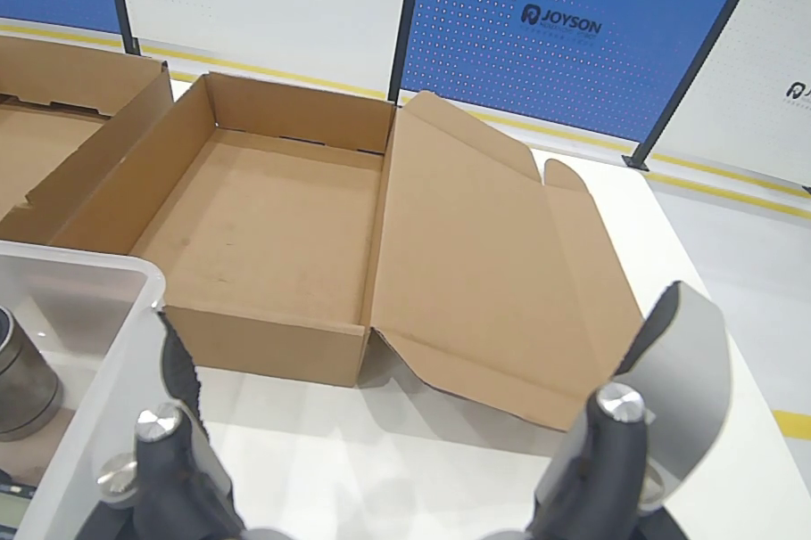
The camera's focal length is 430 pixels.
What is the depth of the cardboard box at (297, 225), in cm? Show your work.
Real span ≈ 52.3 cm
Edges: (45, 180), (627, 284)
Apparent span = √((627 - 45)² + (284 - 180)²) = 591 px
Distance from the camera = focal length × real span / apparent span = 430 × 52.3 / 591 = 38.1 cm
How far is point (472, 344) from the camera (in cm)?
29.5
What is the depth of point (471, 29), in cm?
209.4
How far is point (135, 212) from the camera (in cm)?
35.7
